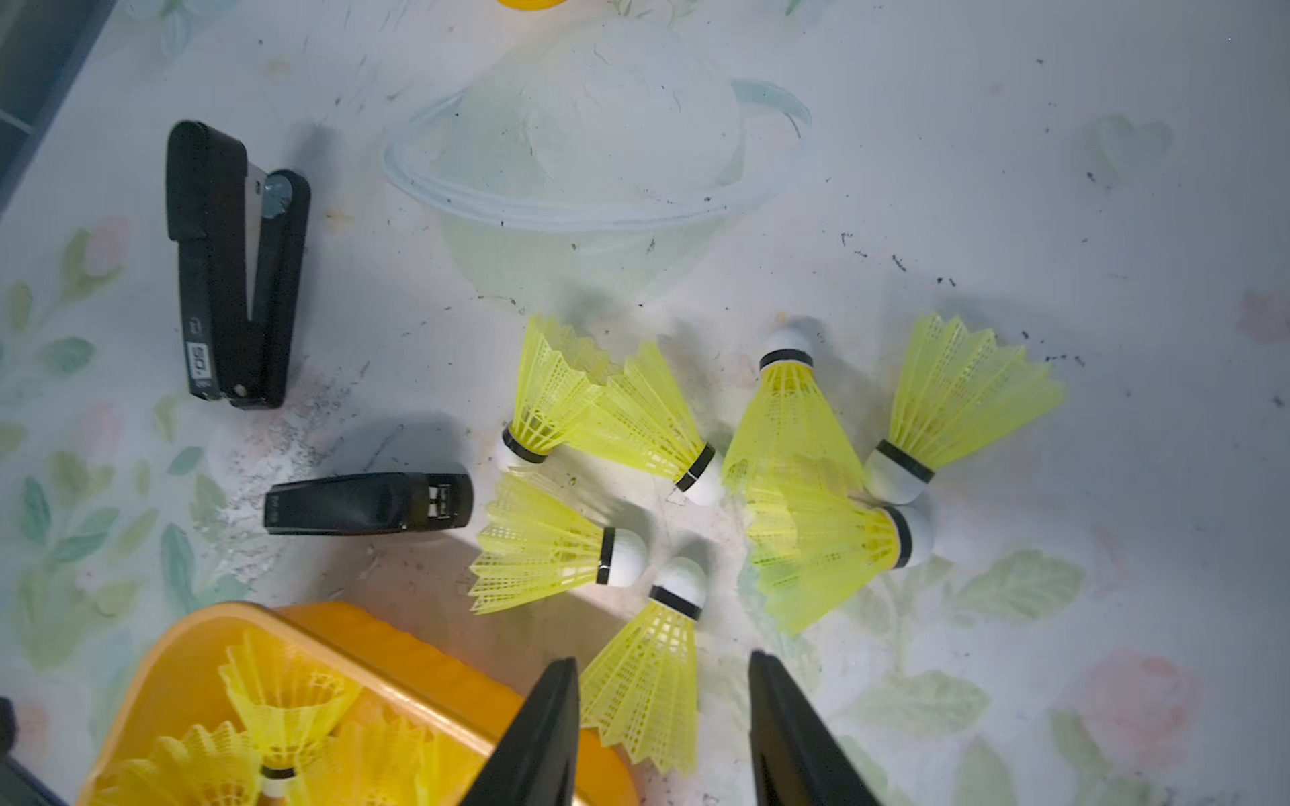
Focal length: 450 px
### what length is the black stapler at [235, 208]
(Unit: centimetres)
14.3cm

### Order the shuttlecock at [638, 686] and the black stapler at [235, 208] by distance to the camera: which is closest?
the shuttlecock

